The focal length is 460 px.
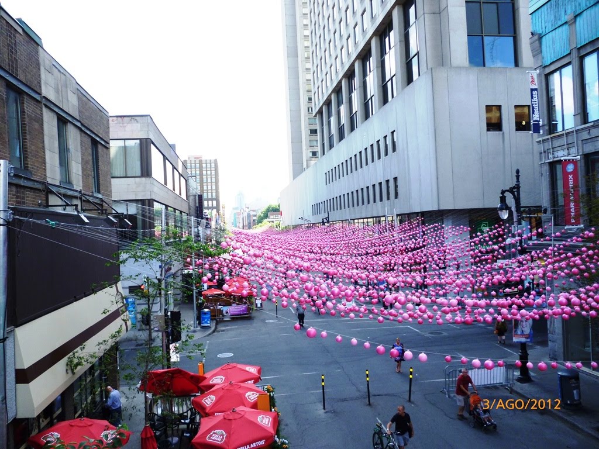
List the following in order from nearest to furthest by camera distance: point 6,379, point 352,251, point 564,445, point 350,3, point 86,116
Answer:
point 6,379 < point 564,445 < point 86,116 < point 352,251 < point 350,3

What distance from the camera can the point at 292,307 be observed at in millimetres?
32875

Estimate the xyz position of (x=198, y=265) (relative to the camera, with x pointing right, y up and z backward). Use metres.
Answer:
(-4.88, -1.98, -22.06)

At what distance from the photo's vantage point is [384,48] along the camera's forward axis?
3784 centimetres

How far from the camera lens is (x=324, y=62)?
58.3 metres

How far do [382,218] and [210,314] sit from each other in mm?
16304

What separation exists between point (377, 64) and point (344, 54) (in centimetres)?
1078

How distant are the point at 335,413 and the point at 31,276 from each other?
8747mm

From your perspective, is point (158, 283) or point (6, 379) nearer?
point (6, 379)

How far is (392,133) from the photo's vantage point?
34.0 metres

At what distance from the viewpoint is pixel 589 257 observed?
1250cm

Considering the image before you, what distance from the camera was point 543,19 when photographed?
17.7m

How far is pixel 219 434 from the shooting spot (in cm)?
924

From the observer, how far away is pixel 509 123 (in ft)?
92.1

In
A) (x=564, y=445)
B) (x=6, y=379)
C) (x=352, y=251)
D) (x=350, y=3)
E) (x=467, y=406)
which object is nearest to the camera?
(x=6, y=379)

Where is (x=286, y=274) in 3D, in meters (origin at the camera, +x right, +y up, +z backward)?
(-0.32, -1.27, -11.61)

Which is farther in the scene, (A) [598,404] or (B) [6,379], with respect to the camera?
(A) [598,404]

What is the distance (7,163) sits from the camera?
7.19 metres

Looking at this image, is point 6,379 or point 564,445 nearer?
point 6,379

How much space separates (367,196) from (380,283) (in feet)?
44.5

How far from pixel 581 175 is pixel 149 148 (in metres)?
23.4

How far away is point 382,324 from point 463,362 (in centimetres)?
1537

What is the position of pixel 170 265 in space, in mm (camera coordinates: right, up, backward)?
(-5780, -1848, -20547)
